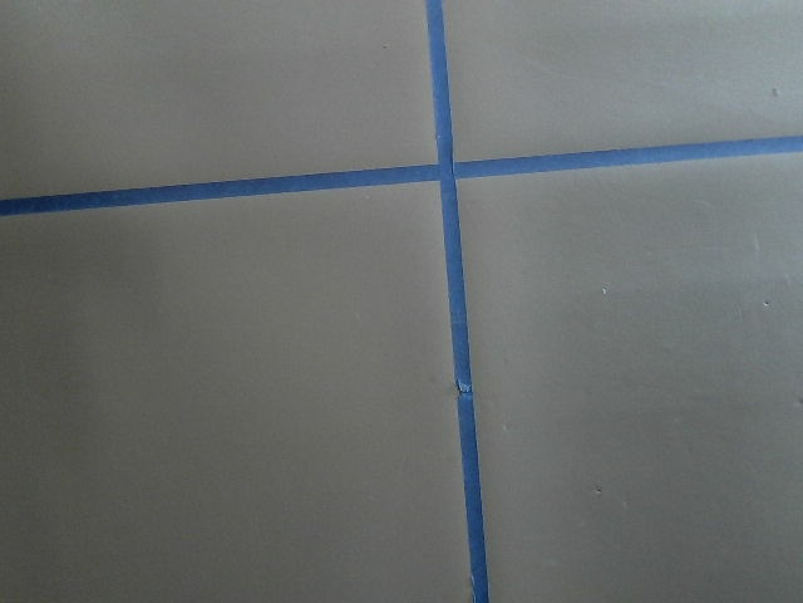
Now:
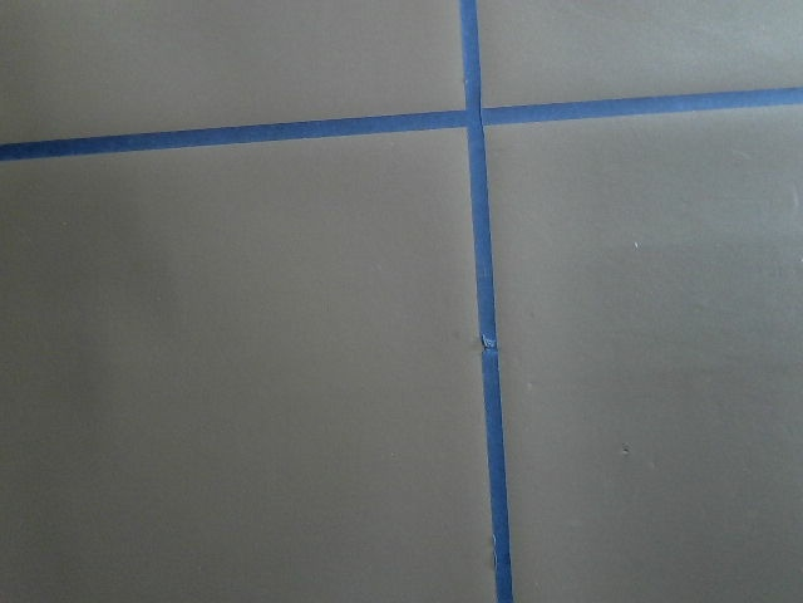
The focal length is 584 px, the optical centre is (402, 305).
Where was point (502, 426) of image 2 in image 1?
[478, 468]
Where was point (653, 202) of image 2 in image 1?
[619, 250]
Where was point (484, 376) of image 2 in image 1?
[460, 420]
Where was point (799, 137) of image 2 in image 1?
[758, 186]
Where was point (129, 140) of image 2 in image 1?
[114, 195]
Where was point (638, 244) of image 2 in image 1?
[606, 290]
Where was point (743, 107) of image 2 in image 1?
[703, 158]
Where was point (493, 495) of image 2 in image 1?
[471, 536]
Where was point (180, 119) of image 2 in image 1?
[162, 176]
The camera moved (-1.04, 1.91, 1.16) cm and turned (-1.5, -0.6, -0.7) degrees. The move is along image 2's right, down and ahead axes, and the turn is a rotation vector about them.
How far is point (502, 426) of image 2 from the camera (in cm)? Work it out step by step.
In image 1: (478, 468)
Lens distortion: small
With the camera's turn undone = (478, 468) rotated by (1.5, 0.6, 0.7) degrees = (482, 453)
Shift in y = 453 - 426 = 27 px
Pixels from centre = 453 - 305 = 148 px
Depth = (focal length * move down - pixels from centre * move ahead) / shift = (584 * 1.91 - 148 * 1.16) / 27 = (1115.44 - 171.68) / 27 = 943.76 / 27 = 35.0 cm
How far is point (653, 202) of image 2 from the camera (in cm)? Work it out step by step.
In image 1: (619, 250)
Lens distortion: small
With the camera's turn undone = (619, 250) rotated by (1.5, 0.6, 0.7) degrees = (627, 237)
Shift in y = 237 - 202 = 35 px
Pixels from centre = 237 - 305 = -68 px
Depth = (focal length * move down - pixels from centre * move ahead) / shift = (584 * 1.91 - (-68) * 1.16) / 35 = (1115.44 - (-78.88)) / 35 = 1194.32 / 35 = 34.1 cm
